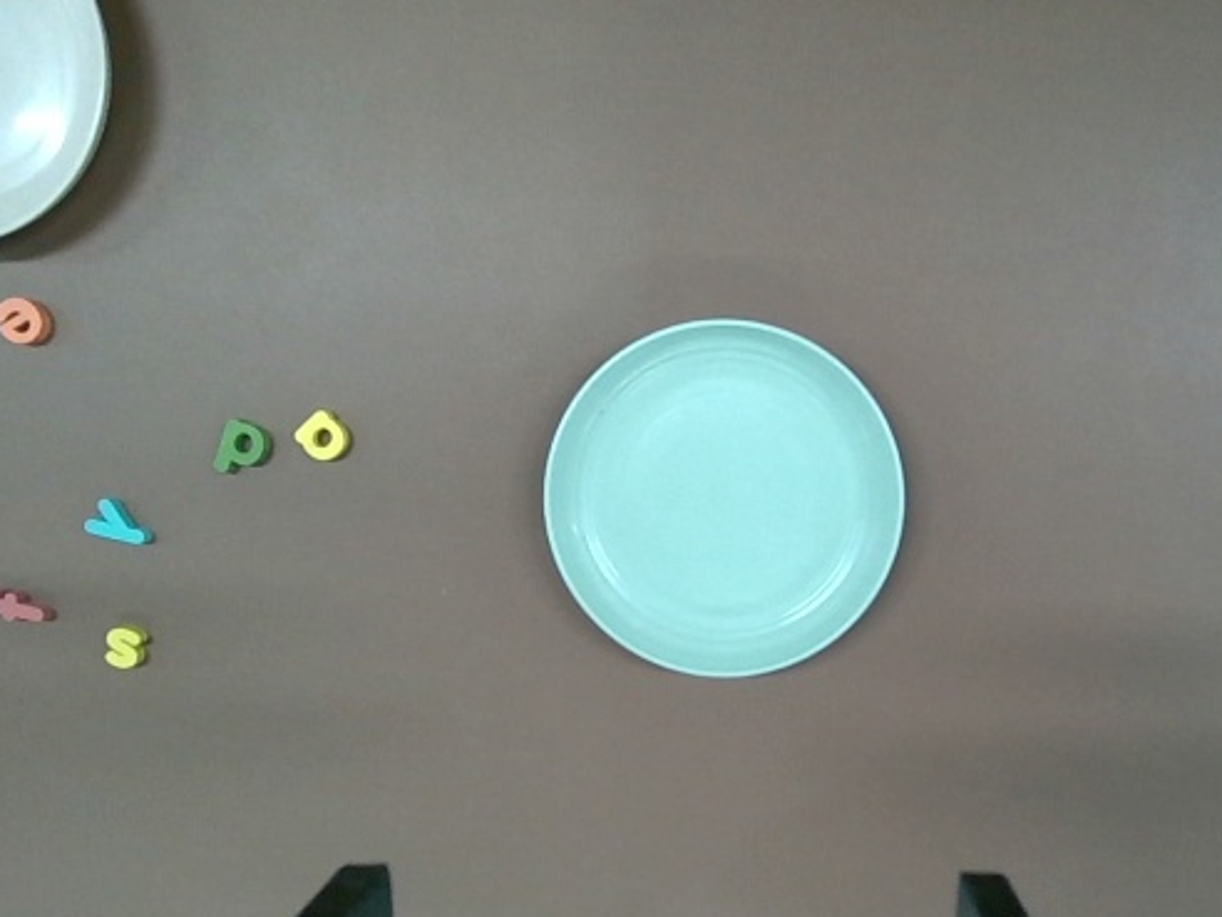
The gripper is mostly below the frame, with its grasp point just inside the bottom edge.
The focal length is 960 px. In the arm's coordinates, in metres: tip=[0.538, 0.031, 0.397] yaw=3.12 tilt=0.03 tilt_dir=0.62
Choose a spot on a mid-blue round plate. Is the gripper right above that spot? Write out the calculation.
Mid-blue round plate: pixel (726, 488)
Going straight down, the gripper lands at: (736, 556)
Gap right in the image ~ -0.006 m
Gap up in the image ~ 0.039 m
Image right, in the arm's axes = (cos(yaw), sin(yaw)) = (cos(3.12), sin(3.12)) = (-1.000, 0.022)
Image up, in the arm's axes = (-sin(yaw), cos(yaw)) = (-0.022, -1.000)
Move = gap right * image right + gap up * image up = -0.006 * (-1.000, 0.022) + 0.039 * (-0.022, -1.000) = (0.005, -0.039) m
Target = tip + move = (0.538, 0.031) + (0.005, -0.039) = (0.543, -0.008) m
Distance to move = sqrt(0.005**2 + (-0.039)**2) = 0.039 m
Lined up (within 0.02 m)? 0.039 >= 0.02, so no
